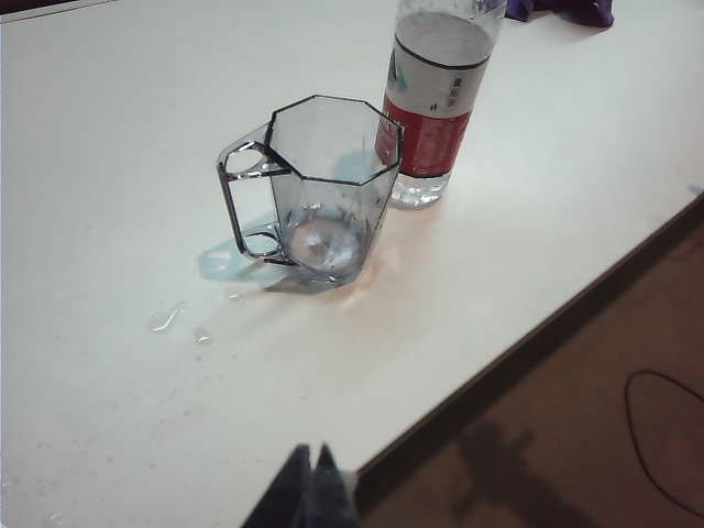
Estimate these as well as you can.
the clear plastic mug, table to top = 10.4 cm
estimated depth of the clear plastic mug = 34.0 cm
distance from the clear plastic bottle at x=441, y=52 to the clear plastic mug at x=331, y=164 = 9.9 cm
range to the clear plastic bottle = 30.2 cm
